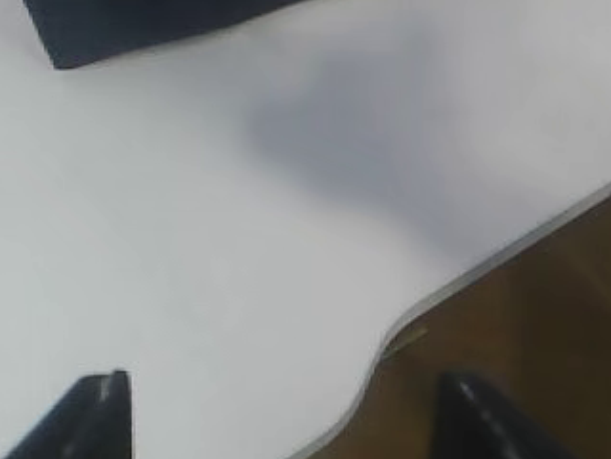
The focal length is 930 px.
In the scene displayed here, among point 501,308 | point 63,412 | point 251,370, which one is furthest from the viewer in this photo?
point 501,308

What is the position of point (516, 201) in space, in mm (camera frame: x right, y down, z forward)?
(87, -12, 391)

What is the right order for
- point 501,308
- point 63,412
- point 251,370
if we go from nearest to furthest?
point 63,412 < point 251,370 < point 501,308

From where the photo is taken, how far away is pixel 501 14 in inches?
17.22

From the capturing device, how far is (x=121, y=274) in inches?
14.91

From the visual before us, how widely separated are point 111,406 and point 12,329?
0.924 ft

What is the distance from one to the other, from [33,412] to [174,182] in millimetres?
110

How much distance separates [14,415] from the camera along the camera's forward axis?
13.90 inches

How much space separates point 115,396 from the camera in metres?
0.11

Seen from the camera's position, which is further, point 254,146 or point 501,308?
point 501,308

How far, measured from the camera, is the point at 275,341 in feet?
1.20

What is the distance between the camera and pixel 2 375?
0.36m

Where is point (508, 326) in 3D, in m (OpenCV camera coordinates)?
(0.240, 0.114, 1.124)

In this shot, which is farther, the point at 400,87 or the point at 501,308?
the point at 501,308

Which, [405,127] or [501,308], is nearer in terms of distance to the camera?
[405,127]

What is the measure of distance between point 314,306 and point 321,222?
0.124 ft

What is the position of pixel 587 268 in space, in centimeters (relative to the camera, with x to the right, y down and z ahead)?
(34.3, 4.7, 116.1)

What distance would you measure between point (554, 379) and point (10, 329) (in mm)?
836

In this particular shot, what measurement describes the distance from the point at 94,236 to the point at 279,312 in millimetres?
85

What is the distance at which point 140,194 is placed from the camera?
0.40 metres

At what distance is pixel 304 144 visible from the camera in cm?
40.7

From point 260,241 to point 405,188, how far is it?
0.07m

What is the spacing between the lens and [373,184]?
396 millimetres
